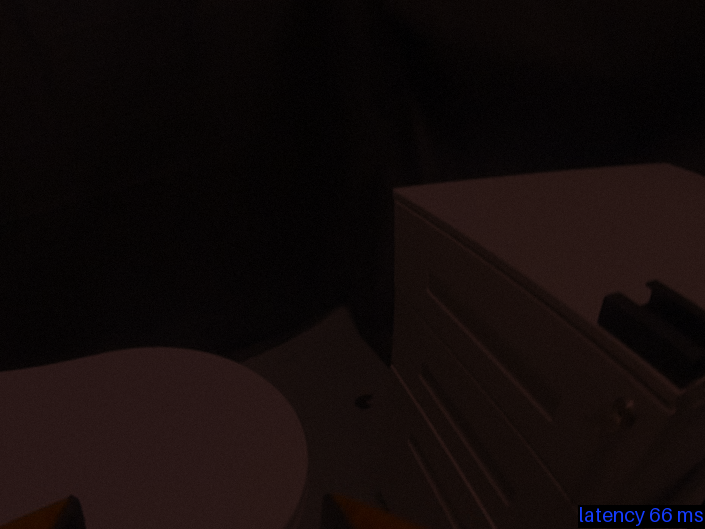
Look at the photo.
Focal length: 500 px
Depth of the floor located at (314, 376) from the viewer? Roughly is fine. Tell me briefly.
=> Approximately 109 cm.
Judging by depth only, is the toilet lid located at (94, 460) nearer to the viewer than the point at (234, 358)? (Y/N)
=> Y.
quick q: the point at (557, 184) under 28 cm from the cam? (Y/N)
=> N.
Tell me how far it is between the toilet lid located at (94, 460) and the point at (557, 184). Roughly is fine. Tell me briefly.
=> Roughly 54 cm.
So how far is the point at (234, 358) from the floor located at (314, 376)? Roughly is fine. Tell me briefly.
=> 23 cm
